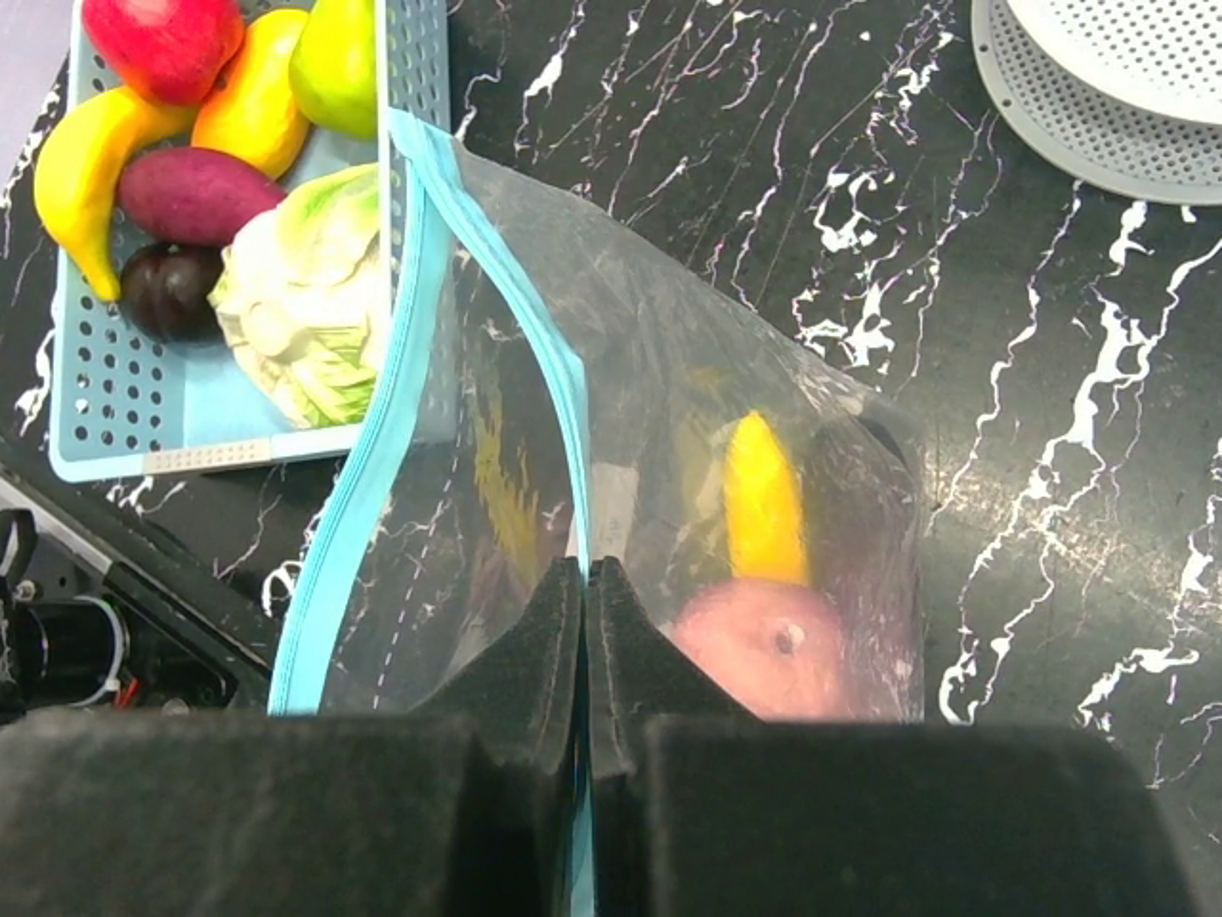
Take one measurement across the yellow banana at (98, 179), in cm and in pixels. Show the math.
True size ≈ 9.8 cm
Edge pixels: (67, 253), (135, 93)
Size in the image = √((135 − 67)² + (253 − 93)²) = 174 px
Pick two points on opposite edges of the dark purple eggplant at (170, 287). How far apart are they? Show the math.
True size ≈ 5.4 cm
Edge pixels: (167, 341), (173, 244)
Size in the image = √((173 − 167)² + (341 − 244)²) = 97 px
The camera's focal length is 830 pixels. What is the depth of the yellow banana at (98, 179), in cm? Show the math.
Depth = focal length × true size / size in the image = 830 × 9.8 / 174 = 46.7 cm
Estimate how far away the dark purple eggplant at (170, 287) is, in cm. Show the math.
Depth = focal length × true size / size in the image = 830 × 5.4 / 97 = 46.2 cm
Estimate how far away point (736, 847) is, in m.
0.031
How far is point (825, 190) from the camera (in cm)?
39.9
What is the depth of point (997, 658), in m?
0.349
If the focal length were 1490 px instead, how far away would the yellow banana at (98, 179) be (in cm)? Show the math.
Depth = focal length × true size / size in the image = 1490 × 9.8 / 174 = 83.9 cm
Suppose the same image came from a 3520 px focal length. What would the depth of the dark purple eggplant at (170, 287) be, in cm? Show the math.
Depth = focal length × true size / size in the image = 3520 × 5.4 / 97 = 196.0 cm
